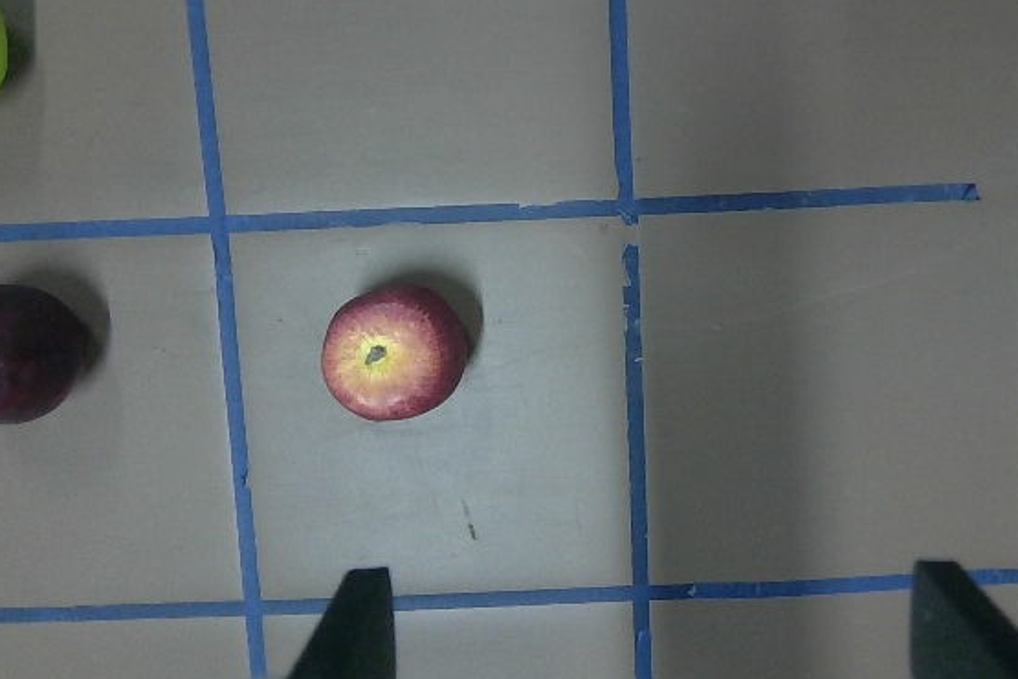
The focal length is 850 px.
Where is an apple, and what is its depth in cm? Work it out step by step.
Location: (395, 345)
Edge pixels: (323, 377), (464, 330)
Span in pixels = sqrt((464 - 323)^2 + (377 - 330)^2) = 149 px
Actual span ≈ 7.9 cm
Distance = focal length * actual span / span in pixels = 850 * 7.9 / 149 = 45.1 cm
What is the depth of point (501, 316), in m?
0.50
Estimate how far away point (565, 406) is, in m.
0.51
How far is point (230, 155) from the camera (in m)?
0.49
